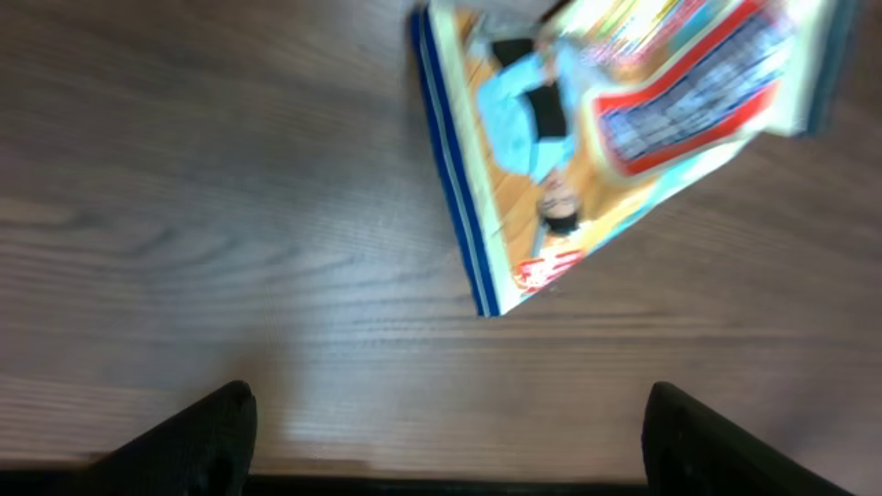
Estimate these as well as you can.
side shift to align with the packet at pixel (593, 105): 6.4 cm right
vertical error from the gripper's centerline to the packet at pixel (593, 105), wrist view: 4.4 cm up
the packet at pixel (593, 105) depth along approach from fingertips: 12.6 cm
